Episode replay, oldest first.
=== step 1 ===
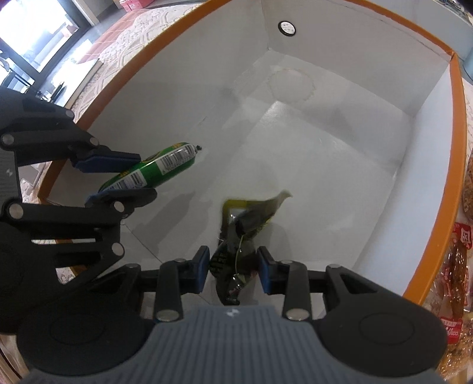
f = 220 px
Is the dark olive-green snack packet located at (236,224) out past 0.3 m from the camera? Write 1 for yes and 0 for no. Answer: 0
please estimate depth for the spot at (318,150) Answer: approx. 0.196 m
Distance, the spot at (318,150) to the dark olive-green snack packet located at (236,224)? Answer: approx. 0.120 m
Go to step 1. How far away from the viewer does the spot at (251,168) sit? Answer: approx. 0.207 m
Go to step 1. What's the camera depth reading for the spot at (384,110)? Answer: approx. 0.187 m
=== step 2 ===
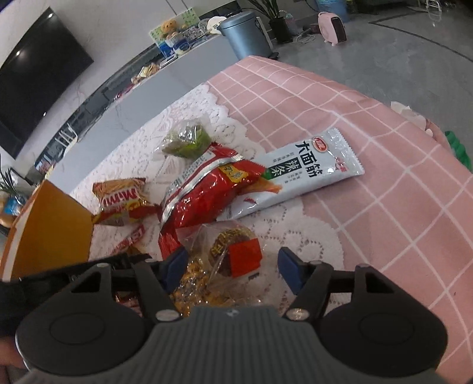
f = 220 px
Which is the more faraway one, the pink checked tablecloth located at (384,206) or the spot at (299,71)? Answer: the spot at (299,71)
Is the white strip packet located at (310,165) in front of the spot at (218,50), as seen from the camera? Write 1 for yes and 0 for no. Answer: 1
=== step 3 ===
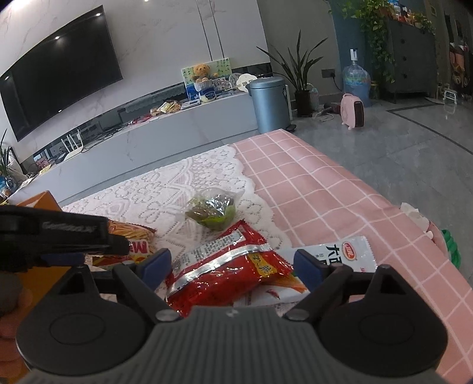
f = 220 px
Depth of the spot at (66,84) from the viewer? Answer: approx. 1.149 m
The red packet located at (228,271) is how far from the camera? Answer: approx. 0.180 m
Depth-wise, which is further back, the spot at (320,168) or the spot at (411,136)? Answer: the spot at (411,136)
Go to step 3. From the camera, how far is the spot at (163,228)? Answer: approx. 0.291 m
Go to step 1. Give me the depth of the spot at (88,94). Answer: approx. 0.309 m
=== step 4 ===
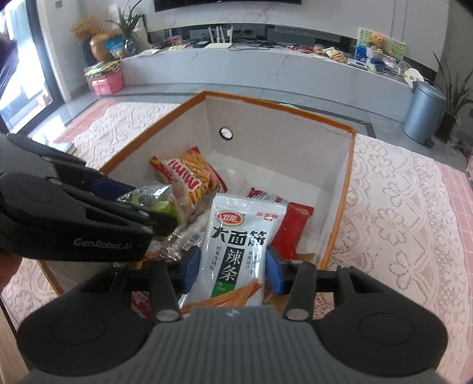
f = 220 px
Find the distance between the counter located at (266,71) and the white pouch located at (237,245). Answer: approx. 1.549 m
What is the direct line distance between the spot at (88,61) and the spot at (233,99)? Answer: approx. 2.508 m
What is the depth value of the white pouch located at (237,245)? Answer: approx. 0.136 m
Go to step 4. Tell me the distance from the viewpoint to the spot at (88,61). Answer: approx. 1.663 m
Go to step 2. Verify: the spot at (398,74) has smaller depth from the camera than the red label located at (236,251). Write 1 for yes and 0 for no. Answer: 0
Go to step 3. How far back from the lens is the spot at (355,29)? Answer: approx. 1.528 m
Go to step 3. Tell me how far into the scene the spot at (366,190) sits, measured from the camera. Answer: approx. 0.264 m
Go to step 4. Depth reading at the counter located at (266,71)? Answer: approx. 1.357 m
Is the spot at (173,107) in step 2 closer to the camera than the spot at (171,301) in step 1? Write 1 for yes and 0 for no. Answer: 0
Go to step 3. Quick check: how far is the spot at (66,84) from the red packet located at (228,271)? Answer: approx. 1.852 m
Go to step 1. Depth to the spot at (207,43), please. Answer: approx. 0.151 m
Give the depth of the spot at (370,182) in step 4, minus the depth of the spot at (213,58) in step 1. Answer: 0.148 m
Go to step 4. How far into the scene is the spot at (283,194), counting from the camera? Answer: approx. 0.304 m
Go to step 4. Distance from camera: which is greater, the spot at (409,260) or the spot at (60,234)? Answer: the spot at (409,260)
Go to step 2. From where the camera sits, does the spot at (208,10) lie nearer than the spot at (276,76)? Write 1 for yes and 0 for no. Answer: 0
